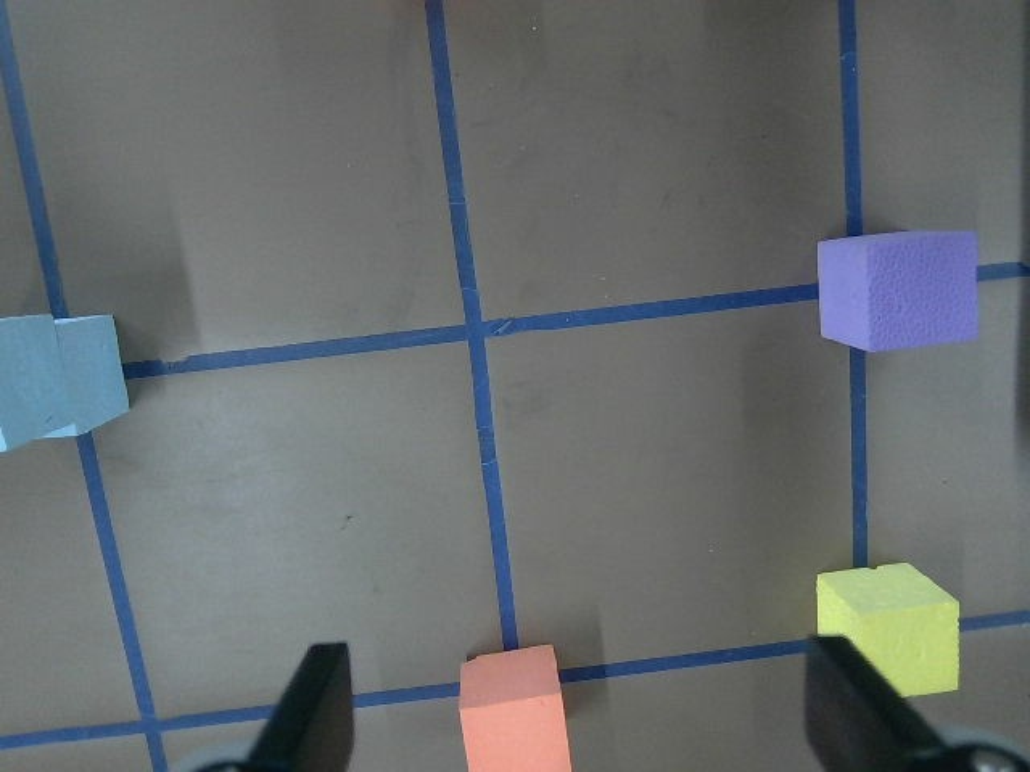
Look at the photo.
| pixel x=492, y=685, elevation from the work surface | 1.5 inches |
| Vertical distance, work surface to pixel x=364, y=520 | 0.0 inches |
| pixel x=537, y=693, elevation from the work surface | 2.2 inches |
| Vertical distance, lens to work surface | 18.0 inches |
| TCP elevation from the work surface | 12.3 inches |
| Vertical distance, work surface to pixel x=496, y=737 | 2.4 inches |
